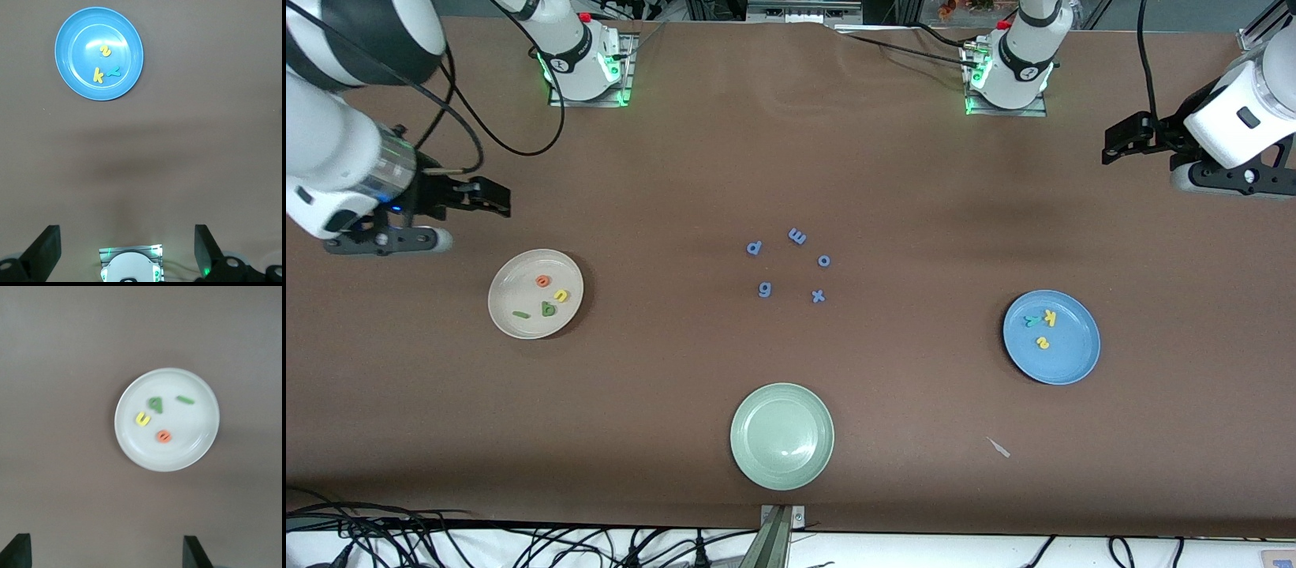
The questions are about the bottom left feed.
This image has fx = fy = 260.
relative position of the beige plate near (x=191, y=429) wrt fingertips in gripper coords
14.4 centimeters right / 5.3 centimeters up / 35.6 centimeters forward
